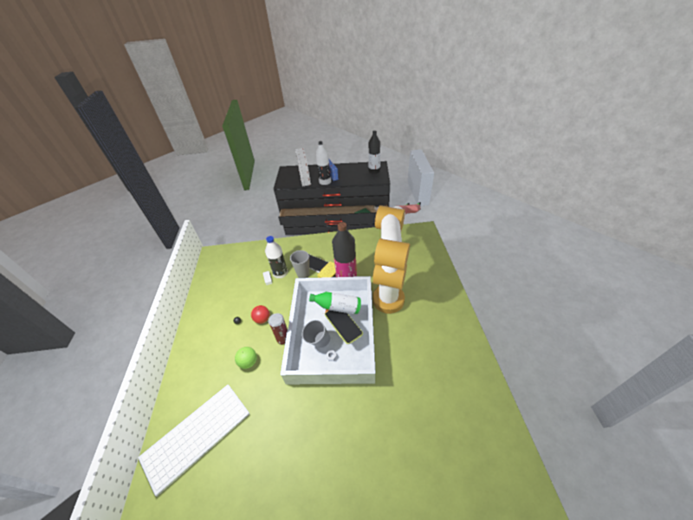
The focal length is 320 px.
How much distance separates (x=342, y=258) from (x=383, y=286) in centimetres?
18.4

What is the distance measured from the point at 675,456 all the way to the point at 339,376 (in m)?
1.711

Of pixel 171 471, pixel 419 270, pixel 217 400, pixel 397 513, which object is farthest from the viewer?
pixel 419 270

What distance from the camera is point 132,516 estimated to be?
0.862 metres

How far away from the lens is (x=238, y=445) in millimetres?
964

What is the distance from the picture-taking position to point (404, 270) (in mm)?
1121

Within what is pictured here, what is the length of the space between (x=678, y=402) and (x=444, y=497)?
1665 millimetres

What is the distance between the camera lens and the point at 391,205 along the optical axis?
9.605ft

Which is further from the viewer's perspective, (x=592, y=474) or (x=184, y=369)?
(x=592, y=474)

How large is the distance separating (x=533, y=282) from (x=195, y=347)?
2139 millimetres

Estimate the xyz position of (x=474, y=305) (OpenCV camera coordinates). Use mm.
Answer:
(846, 301, 2141)

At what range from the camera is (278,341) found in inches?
45.89

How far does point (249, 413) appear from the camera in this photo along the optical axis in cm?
102.6

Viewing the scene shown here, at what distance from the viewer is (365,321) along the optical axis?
123.1 centimetres

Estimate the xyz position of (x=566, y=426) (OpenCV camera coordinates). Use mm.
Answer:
(1097, 833, 1615)

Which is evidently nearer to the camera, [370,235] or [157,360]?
[157,360]

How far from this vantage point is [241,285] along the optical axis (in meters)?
1.397
